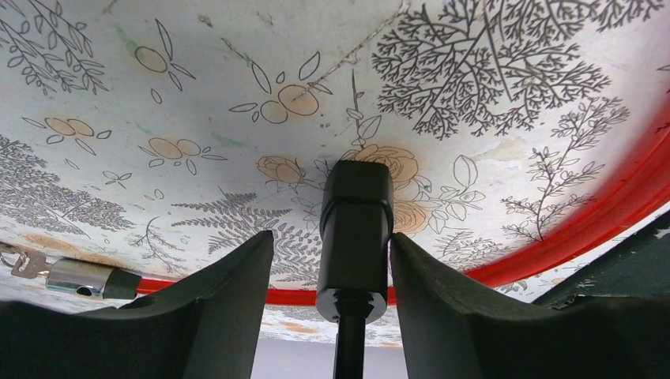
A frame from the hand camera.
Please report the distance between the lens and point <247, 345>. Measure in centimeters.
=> 10.9 cm or so.
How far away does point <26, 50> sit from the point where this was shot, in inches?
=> I'd estimate 3.7 in.
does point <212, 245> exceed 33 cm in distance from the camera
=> No.
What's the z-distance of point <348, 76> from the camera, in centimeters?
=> 9.2 cm.
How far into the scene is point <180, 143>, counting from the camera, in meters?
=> Its depth is about 0.124 m.
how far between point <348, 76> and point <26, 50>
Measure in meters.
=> Roughly 0.090 m.
